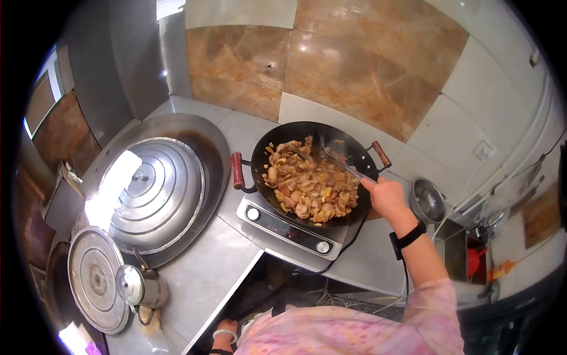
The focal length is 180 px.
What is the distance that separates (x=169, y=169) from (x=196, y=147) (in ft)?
0.705

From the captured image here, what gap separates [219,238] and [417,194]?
2.990ft

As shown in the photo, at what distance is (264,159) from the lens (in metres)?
0.568

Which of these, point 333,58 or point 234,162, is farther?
point 333,58

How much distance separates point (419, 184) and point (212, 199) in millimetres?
983

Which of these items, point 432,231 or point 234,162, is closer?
point 234,162

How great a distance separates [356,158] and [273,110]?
0.470 metres

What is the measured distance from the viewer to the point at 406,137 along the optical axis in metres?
0.667

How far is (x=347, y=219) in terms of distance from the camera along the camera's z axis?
20.73 inches

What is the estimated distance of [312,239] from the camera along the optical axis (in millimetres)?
517

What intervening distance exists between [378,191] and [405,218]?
0.083 m

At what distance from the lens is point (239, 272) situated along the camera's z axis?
49.1cm

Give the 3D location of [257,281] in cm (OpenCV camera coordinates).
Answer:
(-26.2, 64.7, 112.6)

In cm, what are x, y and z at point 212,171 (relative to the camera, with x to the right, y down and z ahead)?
(-39.1, -7.6, 80.1)

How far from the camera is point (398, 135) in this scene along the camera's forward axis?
0.676 m

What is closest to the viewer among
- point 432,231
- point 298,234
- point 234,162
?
point 234,162

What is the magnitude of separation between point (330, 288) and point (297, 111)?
3.731 feet

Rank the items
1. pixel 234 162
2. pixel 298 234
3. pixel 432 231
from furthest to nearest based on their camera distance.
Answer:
pixel 432 231 > pixel 298 234 > pixel 234 162

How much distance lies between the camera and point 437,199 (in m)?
0.749

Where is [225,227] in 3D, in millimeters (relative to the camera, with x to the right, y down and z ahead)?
(-231, 135, 568)

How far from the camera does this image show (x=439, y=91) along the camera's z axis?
0.451 m

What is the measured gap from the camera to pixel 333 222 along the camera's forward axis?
1.700ft
